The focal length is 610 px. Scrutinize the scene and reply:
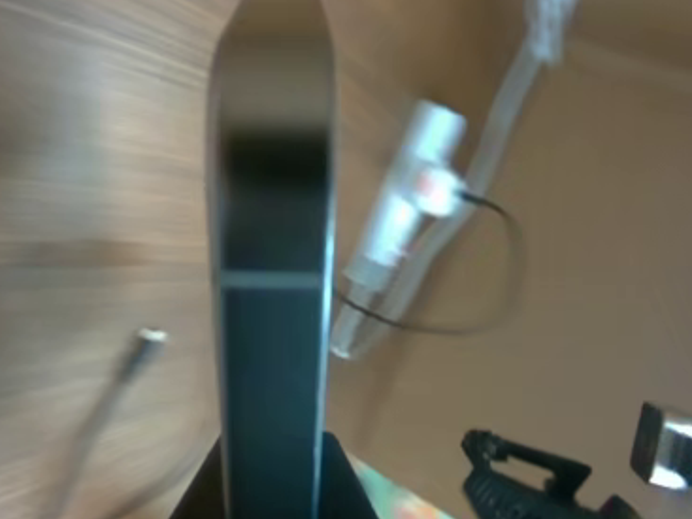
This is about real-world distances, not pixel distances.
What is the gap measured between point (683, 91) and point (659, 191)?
0.144 metres

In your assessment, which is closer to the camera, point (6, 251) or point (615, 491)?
point (6, 251)

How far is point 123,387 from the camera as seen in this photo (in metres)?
0.381

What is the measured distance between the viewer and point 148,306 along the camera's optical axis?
365 millimetres

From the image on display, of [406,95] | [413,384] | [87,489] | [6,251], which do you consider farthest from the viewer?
[413,384]

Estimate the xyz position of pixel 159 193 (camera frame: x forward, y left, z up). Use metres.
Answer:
(0.330, 0.104, 0.037)

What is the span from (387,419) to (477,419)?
15.1 centimetres

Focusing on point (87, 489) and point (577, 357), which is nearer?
point (87, 489)

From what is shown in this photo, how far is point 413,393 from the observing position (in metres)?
1.040

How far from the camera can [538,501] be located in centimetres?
32.5

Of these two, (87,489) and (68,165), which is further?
(87,489)

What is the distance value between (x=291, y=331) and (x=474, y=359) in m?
0.983

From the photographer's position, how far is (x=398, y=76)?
1.754 feet

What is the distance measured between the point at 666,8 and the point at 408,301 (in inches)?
19.06

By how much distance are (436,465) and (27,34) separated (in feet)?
3.124

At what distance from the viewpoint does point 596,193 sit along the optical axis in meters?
0.942

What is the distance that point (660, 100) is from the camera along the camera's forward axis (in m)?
0.915

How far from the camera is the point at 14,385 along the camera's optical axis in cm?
29.6

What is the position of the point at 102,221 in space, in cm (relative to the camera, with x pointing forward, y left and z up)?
(30.1, 12.5, 1.9)

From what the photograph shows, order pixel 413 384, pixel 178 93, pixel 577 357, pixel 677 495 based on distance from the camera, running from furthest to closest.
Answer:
pixel 413 384, pixel 577 357, pixel 677 495, pixel 178 93

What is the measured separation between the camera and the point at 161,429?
44.5 centimetres

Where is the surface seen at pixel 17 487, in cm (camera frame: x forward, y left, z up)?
(33.3, 18.8, -13.1)

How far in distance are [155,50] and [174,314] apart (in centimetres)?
17.7
